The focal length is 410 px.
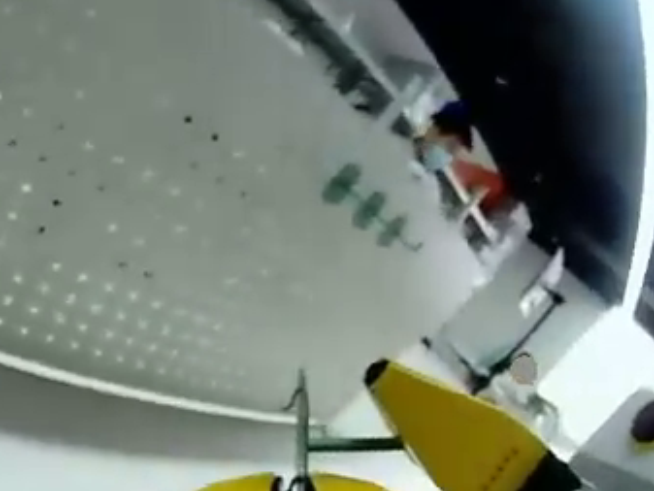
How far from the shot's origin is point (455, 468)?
0.277ft

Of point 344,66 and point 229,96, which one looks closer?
point 229,96

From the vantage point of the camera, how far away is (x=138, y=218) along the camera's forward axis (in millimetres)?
298

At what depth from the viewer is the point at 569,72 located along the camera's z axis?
7.848 ft

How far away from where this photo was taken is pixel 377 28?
2.994 m

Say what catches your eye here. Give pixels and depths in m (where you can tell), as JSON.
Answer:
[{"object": "thin metal hook", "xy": [303, 429]}, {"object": "white pegboard", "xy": [107, 173], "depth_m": 0.266}]

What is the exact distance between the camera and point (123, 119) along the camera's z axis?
0.825 feet

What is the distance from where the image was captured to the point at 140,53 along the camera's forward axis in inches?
9.15

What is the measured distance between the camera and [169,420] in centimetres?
41.3

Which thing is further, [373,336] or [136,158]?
[373,336]

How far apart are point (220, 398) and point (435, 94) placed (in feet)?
10.216

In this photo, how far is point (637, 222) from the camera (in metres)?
3.204

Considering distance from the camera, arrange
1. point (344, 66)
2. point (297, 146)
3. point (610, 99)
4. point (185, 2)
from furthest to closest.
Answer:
point (344, 66), point (610, 99), point (297, 146), point (185, 2)

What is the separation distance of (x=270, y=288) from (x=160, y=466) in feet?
0.715

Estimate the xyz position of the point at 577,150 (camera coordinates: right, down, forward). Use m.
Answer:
(2.243, -0.880, 3.136)

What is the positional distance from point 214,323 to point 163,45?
269 millimetres

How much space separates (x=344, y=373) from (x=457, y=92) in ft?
12.511

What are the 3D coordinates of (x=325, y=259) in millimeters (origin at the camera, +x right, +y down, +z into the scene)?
(-2, 14, 427)
